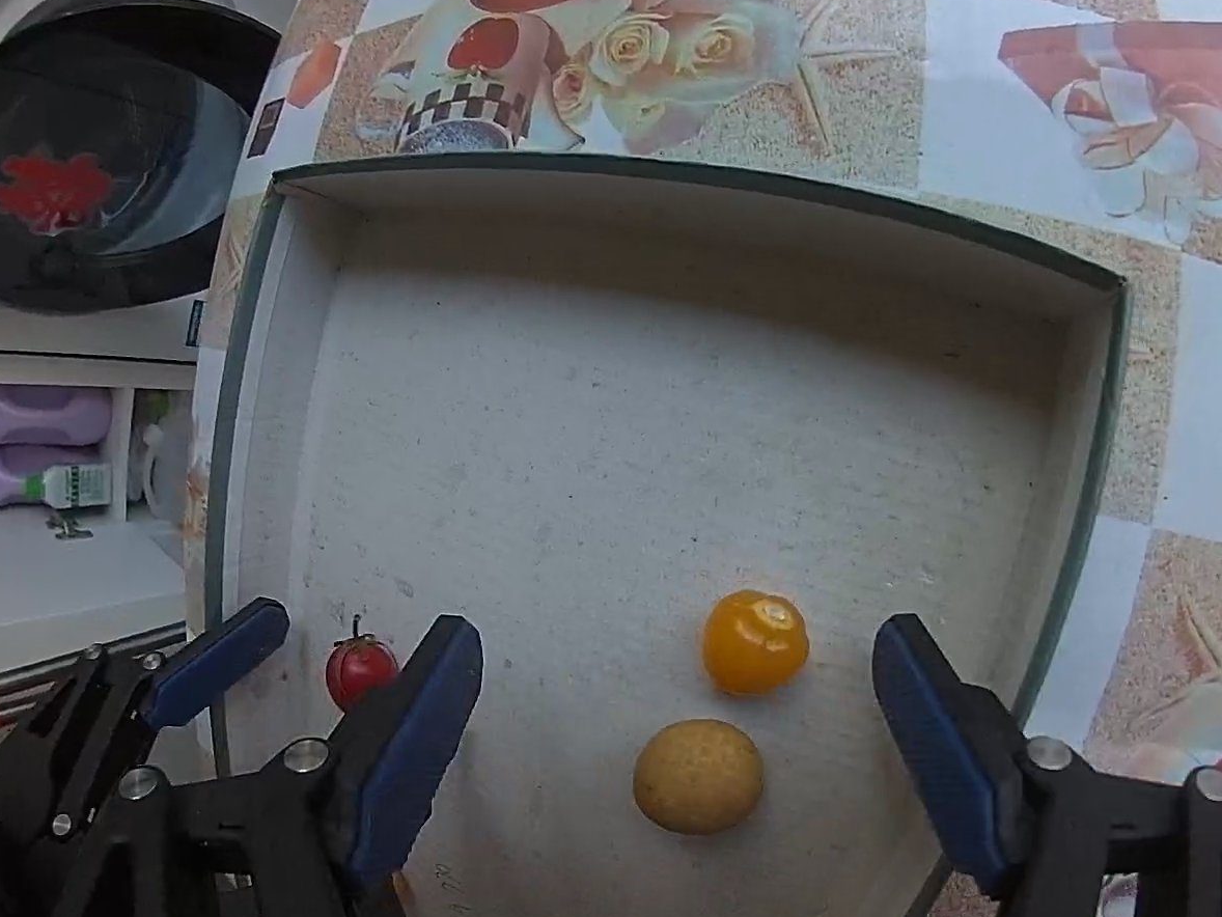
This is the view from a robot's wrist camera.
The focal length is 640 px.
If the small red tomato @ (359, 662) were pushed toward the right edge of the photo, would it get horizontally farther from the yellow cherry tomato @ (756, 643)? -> No
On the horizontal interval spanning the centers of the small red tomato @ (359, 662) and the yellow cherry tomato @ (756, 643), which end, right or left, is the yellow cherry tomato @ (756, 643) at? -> Right
